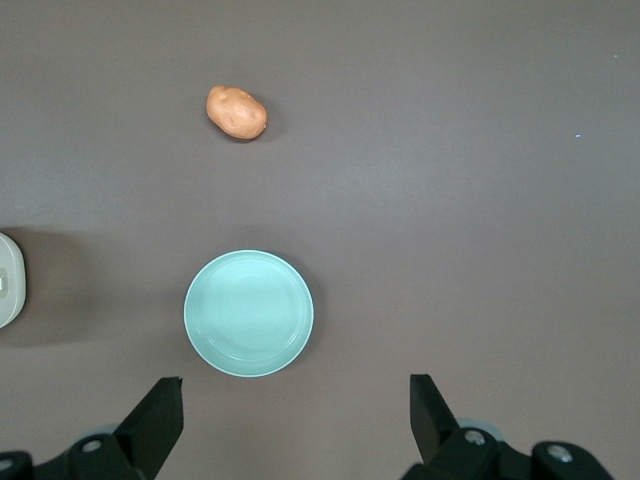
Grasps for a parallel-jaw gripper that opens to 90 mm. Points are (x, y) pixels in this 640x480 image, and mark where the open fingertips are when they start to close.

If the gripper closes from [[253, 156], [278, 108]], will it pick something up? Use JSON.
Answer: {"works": false, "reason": "slips"}

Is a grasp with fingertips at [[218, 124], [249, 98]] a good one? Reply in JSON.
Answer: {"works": false, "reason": "too_narrow"}

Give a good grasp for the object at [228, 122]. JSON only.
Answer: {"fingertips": [[219, 137], [255, 92]]}

